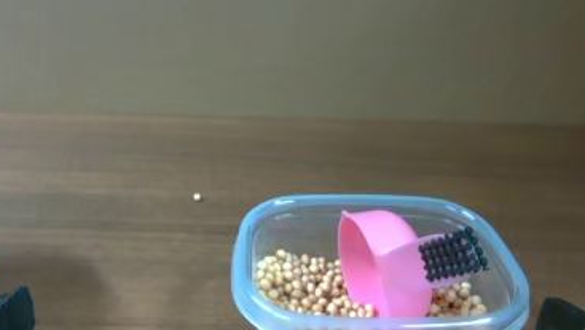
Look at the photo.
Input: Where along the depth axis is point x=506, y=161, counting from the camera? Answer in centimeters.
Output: 56.9 cm.
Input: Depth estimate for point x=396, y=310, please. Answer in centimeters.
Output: 28.2 cm.
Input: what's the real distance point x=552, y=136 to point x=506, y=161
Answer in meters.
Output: 0.113 m.
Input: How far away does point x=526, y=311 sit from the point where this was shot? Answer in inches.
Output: 10.6 in.
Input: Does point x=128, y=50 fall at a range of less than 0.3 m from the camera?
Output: No.
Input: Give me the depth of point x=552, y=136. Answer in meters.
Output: 0.636 m.
